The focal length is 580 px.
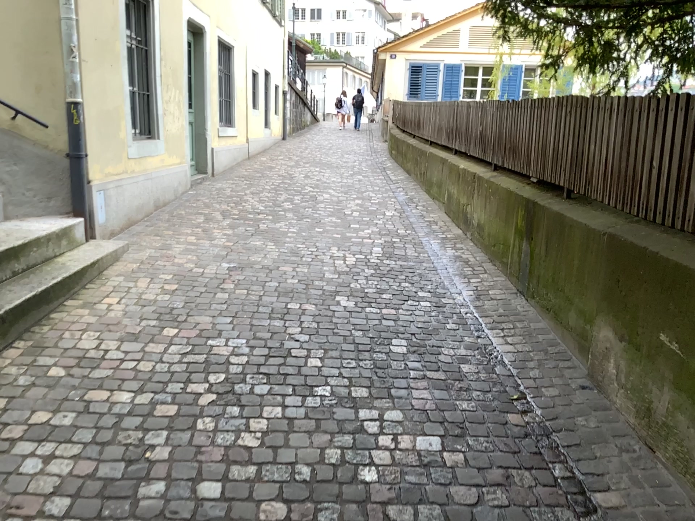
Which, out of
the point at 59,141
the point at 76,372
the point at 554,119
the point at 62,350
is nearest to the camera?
the point at 76,372

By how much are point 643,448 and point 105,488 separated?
211 centimetres

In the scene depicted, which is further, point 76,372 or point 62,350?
point 62,350

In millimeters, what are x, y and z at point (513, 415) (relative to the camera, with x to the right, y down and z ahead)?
(795, 717, 2674)

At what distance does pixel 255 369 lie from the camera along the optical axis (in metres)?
2.94

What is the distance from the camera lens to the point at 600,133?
3.23 meters

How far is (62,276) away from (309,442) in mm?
2191

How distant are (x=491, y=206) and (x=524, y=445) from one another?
9.40ft

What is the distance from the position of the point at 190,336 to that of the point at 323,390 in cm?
93

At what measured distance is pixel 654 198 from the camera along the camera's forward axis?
270cm

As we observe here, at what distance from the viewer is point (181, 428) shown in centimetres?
239

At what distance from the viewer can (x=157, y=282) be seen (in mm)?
4043

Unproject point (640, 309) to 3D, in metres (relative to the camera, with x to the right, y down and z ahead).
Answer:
(1.30, 0.21, 2.51)

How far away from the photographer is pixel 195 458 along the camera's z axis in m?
2.21

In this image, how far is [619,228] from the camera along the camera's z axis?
2736 mm

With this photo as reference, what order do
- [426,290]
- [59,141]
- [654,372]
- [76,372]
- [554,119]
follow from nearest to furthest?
[654,372]
[76,372]
[554,119]
[426,290]
[59,141]

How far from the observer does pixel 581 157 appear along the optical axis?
137 inches

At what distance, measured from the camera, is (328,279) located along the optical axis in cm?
438

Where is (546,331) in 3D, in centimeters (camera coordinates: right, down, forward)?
(126, 44, 357)

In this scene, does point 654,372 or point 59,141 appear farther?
point 59,141

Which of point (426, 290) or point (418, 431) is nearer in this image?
point (418, 431)

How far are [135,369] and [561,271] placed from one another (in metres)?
2.47

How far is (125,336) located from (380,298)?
1716 millimetres
